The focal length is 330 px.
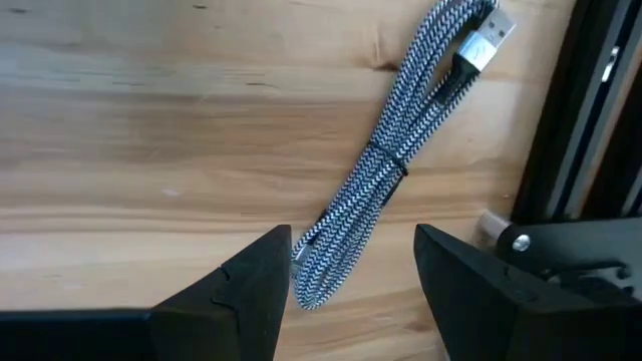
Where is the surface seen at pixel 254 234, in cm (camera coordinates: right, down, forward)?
(-3.6, 2.6, 16.0)

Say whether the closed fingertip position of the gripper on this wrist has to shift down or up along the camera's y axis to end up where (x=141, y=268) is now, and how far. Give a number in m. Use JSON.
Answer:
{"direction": "down", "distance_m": 0.023}

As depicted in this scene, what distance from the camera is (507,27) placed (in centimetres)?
13.8

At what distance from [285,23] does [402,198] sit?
100 millimetres

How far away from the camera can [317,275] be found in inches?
6.43

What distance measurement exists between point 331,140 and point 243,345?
0.103 meters

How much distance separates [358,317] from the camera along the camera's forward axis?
19.6cm

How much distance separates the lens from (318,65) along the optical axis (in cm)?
13.7

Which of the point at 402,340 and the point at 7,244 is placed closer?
the point at 7,244

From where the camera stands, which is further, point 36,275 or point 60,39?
point 36,275

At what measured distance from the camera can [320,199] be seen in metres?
0.161

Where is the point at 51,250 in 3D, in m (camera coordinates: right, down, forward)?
(-0.121, 0.030, 0.141)

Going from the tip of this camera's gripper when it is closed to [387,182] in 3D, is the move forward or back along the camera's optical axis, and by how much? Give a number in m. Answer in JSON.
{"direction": "forward", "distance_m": 0.045}

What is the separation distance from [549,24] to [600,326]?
0.525ft

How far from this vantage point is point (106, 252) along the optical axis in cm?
14.7

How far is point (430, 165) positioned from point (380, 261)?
0.197ft

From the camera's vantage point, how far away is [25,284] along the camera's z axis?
0.473ft

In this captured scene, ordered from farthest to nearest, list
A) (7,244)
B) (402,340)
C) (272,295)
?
(402,340) → (7,244) → (272,295)

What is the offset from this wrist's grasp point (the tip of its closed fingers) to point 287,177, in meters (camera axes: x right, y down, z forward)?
(-0.029, -0.020, 0.044)

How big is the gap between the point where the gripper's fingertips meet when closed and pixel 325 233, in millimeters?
51

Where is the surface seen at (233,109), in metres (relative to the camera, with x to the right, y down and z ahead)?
(-0.040, -0.030, 0.136)

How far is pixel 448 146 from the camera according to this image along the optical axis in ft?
0.543

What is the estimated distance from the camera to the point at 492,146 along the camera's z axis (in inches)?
6.73

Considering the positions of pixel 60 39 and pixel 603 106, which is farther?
pixel 603 106

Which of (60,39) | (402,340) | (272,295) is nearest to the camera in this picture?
(272,295)

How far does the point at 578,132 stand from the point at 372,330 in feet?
0.516

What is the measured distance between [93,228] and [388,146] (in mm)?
136
